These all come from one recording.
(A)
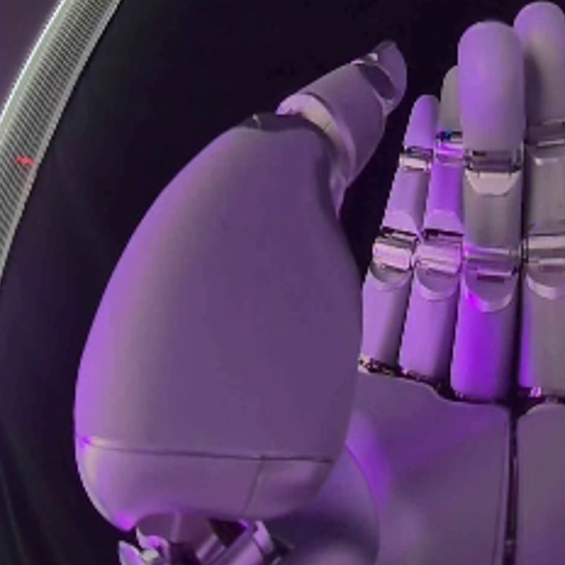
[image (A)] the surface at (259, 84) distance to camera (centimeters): 65.1
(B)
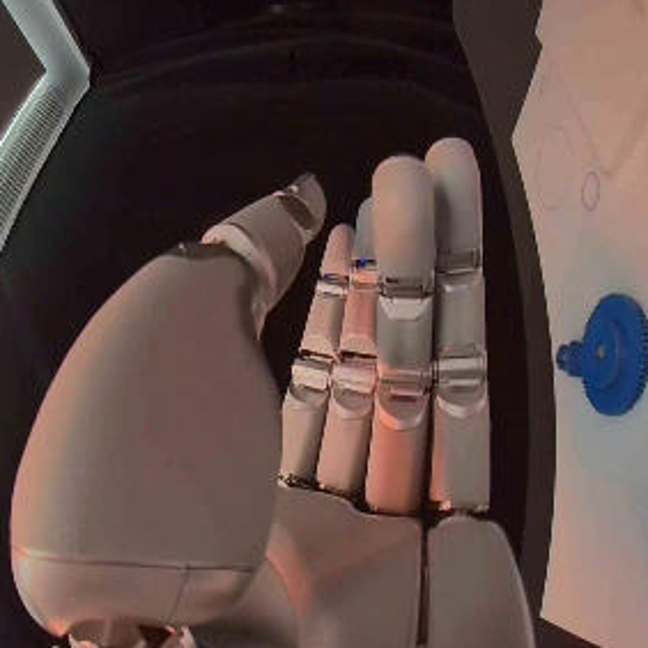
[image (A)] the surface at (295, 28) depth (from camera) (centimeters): 63.2
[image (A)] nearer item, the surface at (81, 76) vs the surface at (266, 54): surface at (266, 54)
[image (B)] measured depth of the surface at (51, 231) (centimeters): 72.4
